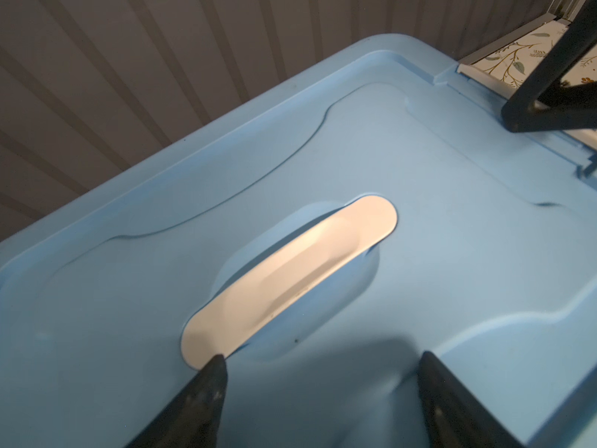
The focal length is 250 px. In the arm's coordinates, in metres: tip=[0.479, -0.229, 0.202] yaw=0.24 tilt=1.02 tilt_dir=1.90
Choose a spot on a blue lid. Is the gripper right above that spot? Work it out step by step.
Blue lid: at (521, 273)
Going straight down, the gripper lands at: (321, 370)
Gap right in the picture ≈ 0.086 m
Gap up in the picture ≈ 0.032 m
Picture right, in the arm's axes = (cos(yaw), sin(yaw)) = (cos(0.24), sin(0.24)) = (0.971, 0.238)
Picture up, in the arm's axes = (-sin(yaw), cos(yaw)) = (-0.238, 0.971)
Move = gap right × picture right + gap up × picture up = 0.086 × (0.971, 0.238) + 0.032 × (-0.238, 0.971) = (0.076, 0.052) m
Target = tip + move = (0.479, -0.229) + (0.076, 0.052) = (0.555, -0.177) m
Length of the move = √(0.076² + 0.052²) = 0.092 m
Lined up (within 0.02 m)? 0.092 ≥ 0.02, so no
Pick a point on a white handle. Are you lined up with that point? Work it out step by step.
White handle: at (347, 234)
Going straight down, the gripper lands at: (321, 370)
Gap right in the picture ≈ 0.014 m
Gap up in the picture ≈ 0.054 m
Picture right, in the arm's axes = (cos(yaw), sin(yaw)) = (cos(0.24), sin(0.24)) = (0.971, 0.238)
Picture up, in the arm's axes = (-sin(yaw), cos(yaw)) = (-0.238, 0.971)
Move = gap right × picture right + gap up × picture up = 0.014 × (0.971, 0.238) + 0.054 × (-0.238, 0.971) = (0.001, 0.056) m
Target = tip + move = (0.479, -0.229) + (0.001, 0.056) = (0.480, -0.173) m
Length of the move = √(0.001² + 0.056²) = 0.056 m
Lined up (within 0.02 m)? 0.056 ≥ 0.02, so no
